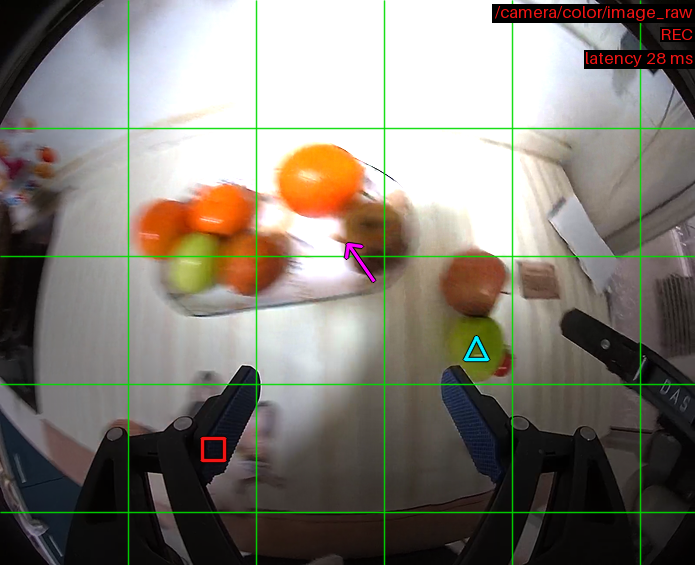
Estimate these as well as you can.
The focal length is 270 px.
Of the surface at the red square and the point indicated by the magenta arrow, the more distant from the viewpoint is the point indicated by the magenta arrow.
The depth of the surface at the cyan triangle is 20.9 centimeters.
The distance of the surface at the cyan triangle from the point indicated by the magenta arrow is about 14.0 centimeters.
